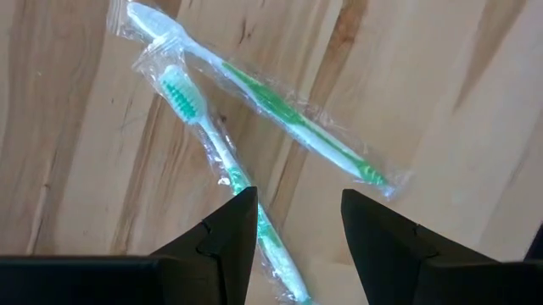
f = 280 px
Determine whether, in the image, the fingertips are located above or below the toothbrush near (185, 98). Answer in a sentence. In the image, the fingertips are below the toothbrush near (185, 98).
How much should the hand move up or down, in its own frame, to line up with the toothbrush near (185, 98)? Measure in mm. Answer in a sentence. In the gripper's own frame, the vertical correction needed to align with the toothbrush near (185, 98) is 32 millimeters up.
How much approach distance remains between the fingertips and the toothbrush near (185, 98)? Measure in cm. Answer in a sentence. The forward offset of the toothbrush near (185, 98) from the gripper's fingertips along the gripper's pointing direction is 6.6 centimeters.
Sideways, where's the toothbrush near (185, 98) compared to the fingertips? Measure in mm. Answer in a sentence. The left/right displacement of the toothbrush near (185, 98) relative to the tool tip is 62 millimeters to the left.
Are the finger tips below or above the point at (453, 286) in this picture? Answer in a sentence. In the picture, the finger tips are above the point at (453, 286).
